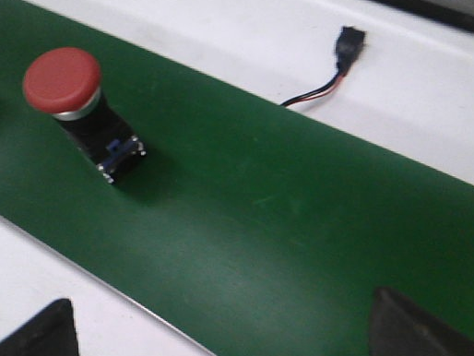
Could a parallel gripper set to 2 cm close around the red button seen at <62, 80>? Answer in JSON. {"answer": false}
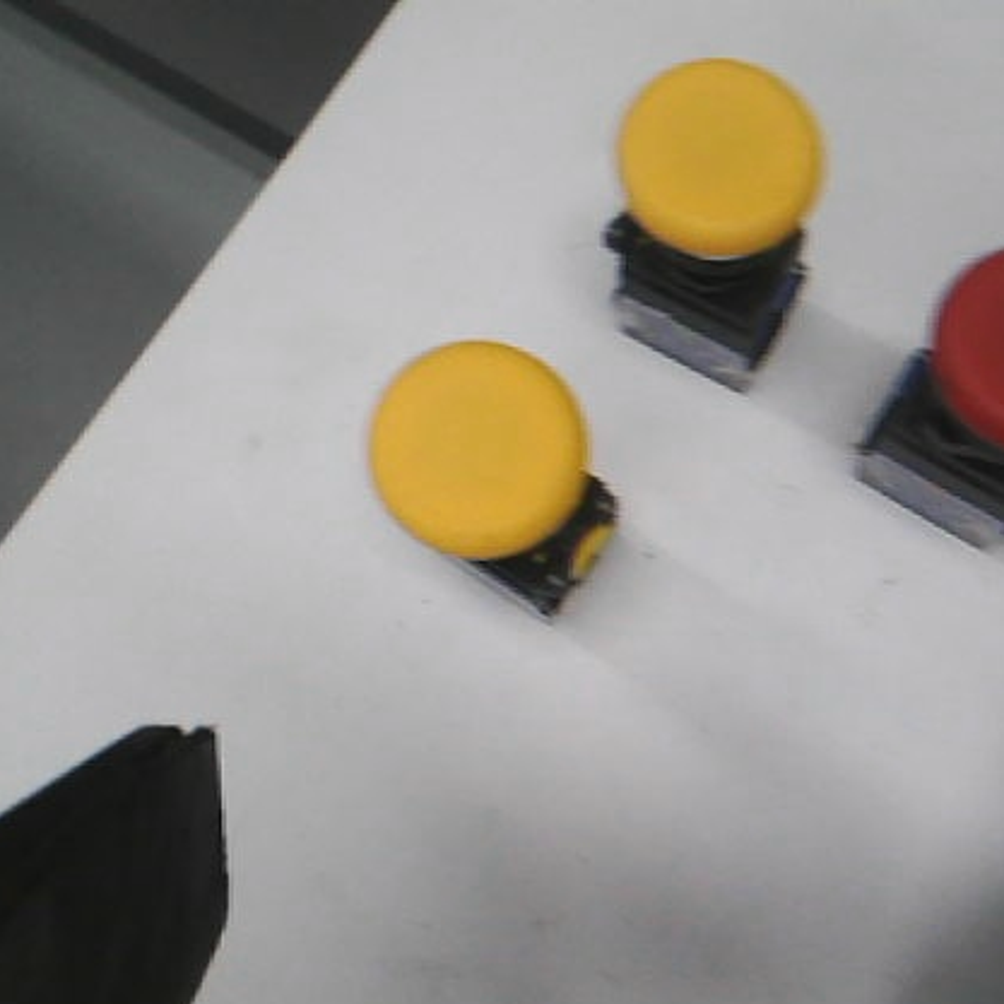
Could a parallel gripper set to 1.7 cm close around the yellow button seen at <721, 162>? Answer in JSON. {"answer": false}
